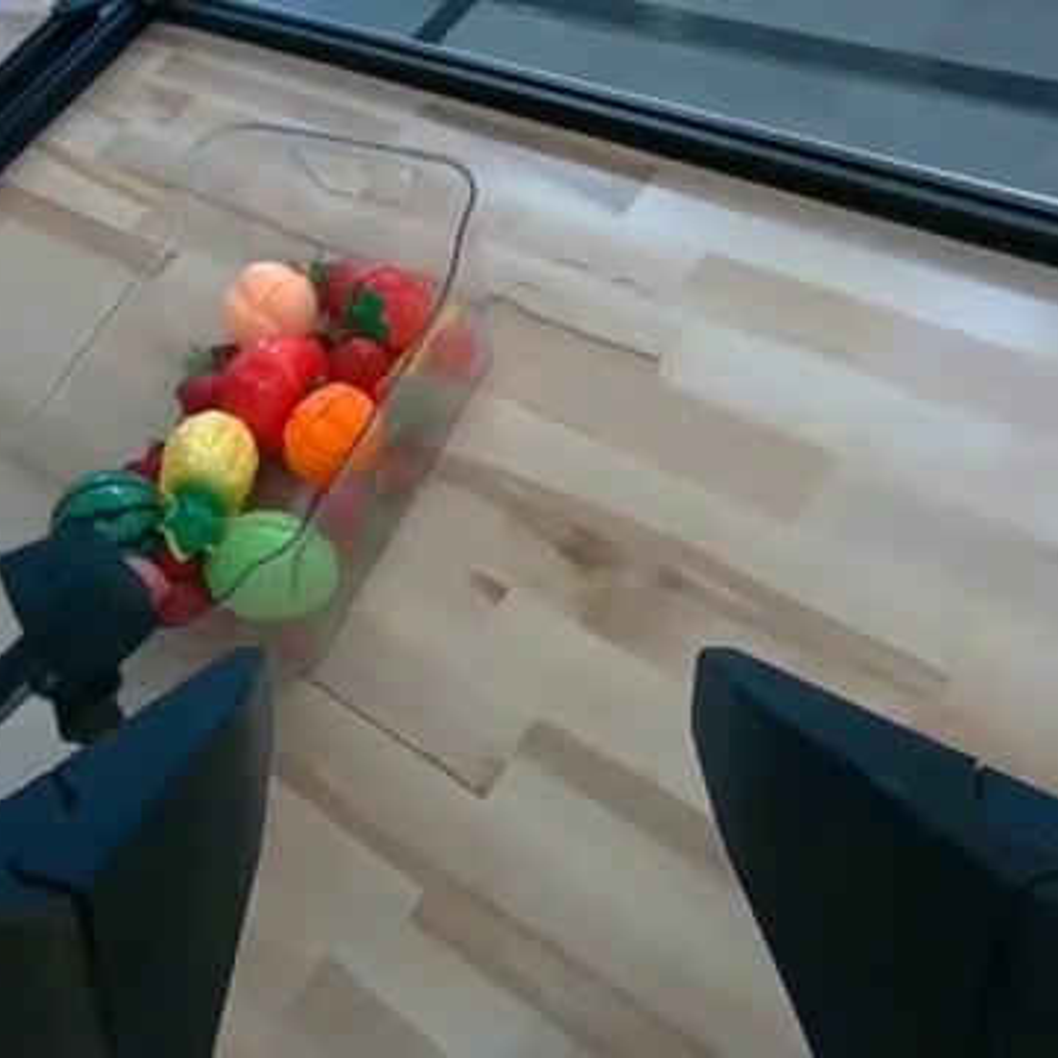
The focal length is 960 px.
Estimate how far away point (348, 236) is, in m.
0.59
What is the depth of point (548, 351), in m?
0.51
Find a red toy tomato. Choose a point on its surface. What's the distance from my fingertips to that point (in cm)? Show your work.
Where the fingertips would meet: pixel (513, 689), depth ≈ 10.9 cm
Red toy tomato: pixel (395, 304), depth ≈ 50.1 cm
Ahead = object depth - fingertip depth = 50.1 - 10.9 = 39.2 cm
Right of the fingertips ≈ -2.3 cm
Down from the fingertips ≈ -13.4 cm
Distance = √(ahead² + right² + down²) = √(39.2² + (-2.3)² + (-13.4)²) = 41.5 cm
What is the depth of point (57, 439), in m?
0.57
